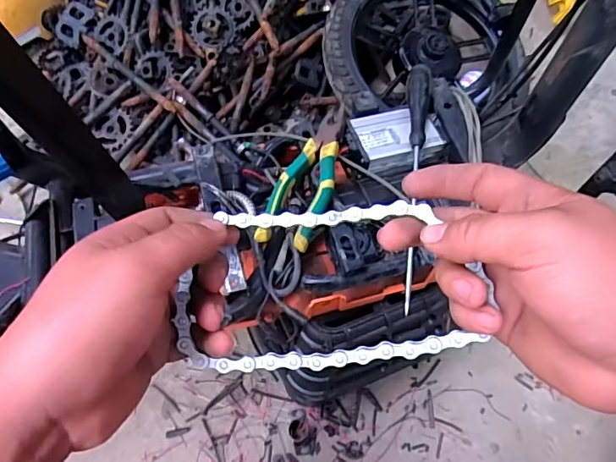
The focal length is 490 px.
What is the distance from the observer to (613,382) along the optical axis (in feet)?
0.656

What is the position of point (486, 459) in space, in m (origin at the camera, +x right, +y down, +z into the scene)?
(0.259, 0.330, 0.703)

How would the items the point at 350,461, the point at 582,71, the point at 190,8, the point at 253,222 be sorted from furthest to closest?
the point at 190,8, the point at 350,461, the point at 582,71, the point at 253,222

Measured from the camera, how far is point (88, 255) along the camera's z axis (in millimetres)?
224

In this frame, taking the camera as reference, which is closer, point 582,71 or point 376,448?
point 582,71

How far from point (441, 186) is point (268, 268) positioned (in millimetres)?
284

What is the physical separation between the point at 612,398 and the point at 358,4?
856 millimetres

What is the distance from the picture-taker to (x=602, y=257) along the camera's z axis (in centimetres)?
19.0

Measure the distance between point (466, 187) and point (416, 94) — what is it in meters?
0.347

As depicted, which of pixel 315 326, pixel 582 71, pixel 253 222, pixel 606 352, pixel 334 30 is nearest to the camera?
pixel 606 352

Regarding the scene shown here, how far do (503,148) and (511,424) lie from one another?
0.416 meters

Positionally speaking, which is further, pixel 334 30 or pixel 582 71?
pixel 334 30

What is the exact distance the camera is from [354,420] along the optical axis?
28.65 inches

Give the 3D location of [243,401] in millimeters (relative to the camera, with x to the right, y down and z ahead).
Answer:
(-99, 260, 742)

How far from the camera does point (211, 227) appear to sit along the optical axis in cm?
25.6

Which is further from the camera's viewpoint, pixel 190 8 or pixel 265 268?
pixel 190 8

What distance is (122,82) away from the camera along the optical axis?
974 millimetres

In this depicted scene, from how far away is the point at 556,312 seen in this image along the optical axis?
194mm

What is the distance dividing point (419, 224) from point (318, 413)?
54.6cm

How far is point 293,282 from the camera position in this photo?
0.509m

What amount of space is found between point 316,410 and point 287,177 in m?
0.387

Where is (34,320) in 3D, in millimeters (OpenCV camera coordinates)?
(-115, 38, 205)

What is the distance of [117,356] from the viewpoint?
0.668 ft
